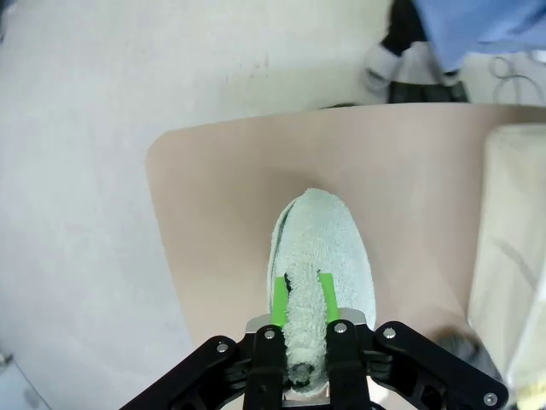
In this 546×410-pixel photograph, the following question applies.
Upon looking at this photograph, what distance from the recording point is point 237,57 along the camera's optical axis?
1.122m

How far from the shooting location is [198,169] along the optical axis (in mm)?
352

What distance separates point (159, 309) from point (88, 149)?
0.935 m

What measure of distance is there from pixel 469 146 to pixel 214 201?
0.305 m

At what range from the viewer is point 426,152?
0.307 metres

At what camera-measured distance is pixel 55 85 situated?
1.260 metres

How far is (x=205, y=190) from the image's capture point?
35.9 cm

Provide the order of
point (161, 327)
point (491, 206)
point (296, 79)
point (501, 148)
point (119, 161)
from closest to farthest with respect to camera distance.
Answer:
point (501, 148)
point (491, 206)
point (296, 79)
point (119, 161)
point (161, 327)

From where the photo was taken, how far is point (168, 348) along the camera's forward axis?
5.532 ft

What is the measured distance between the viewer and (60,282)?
65.49 inches

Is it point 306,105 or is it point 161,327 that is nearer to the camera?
point 306,105

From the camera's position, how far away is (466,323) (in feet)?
1.205

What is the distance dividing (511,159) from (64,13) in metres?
1.885

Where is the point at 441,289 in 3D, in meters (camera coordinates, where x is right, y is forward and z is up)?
(0.224, 0.356, -0.107)

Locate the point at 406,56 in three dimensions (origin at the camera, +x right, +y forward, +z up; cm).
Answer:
(50.6, 98.8, 56.7)

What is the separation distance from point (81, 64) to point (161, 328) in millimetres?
1503

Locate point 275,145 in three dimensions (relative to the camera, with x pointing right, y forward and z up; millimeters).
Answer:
(4, 330, 68)

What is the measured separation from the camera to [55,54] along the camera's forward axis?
120.7 centimetres

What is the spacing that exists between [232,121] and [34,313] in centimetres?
257.6

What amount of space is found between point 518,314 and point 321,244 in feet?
0.826

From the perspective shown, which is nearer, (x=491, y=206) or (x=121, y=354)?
(x=491, y=206)

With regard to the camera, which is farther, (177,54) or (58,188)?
(58,188)

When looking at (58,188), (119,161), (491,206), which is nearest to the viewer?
(491,206)
